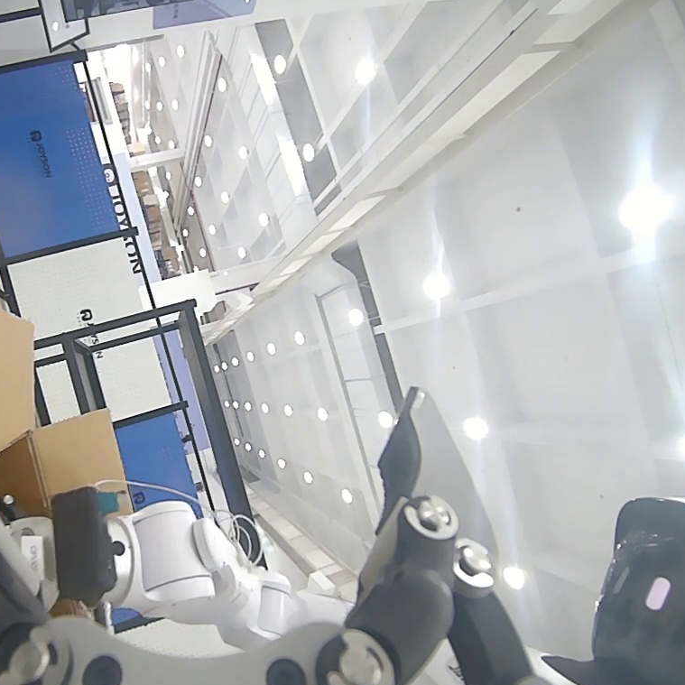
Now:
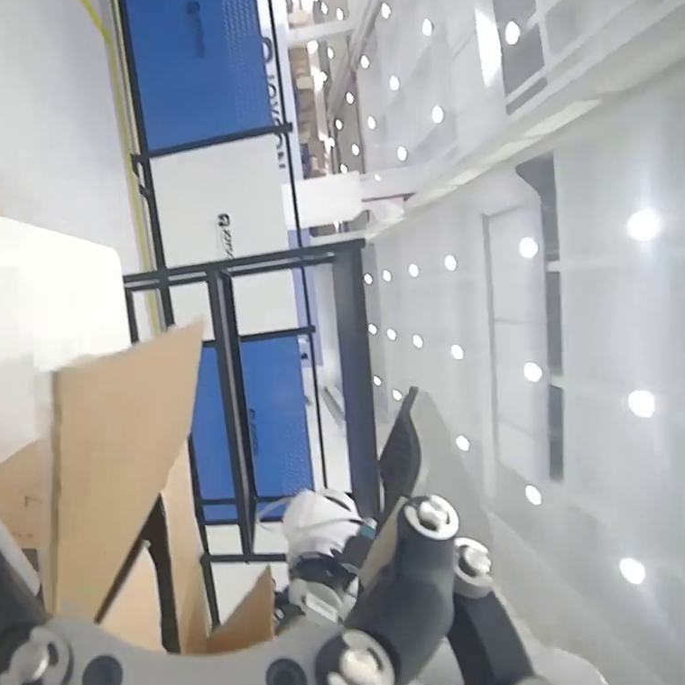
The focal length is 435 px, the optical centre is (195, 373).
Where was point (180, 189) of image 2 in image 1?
[39, 290]
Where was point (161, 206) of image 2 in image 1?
[22, 306]
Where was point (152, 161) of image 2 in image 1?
[10, 267]
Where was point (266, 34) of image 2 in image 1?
[106, 160]
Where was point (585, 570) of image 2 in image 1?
hidden
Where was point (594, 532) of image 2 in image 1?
hidden
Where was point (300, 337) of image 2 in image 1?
[176, 416]
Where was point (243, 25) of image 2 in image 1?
[83, 151]
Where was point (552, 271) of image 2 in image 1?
[378, 333]
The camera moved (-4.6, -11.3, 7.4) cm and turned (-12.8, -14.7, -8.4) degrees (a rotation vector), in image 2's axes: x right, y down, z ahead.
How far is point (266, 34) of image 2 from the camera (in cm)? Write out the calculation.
Match in image 1: (106, 160)
Lens distortion: too large to triangulate
Depth by eye ~ 269.9 cm
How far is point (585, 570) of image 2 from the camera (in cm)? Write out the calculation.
Match in image 1: hidden, so can't triangulate
Depth by eye ~ 387.7 cm
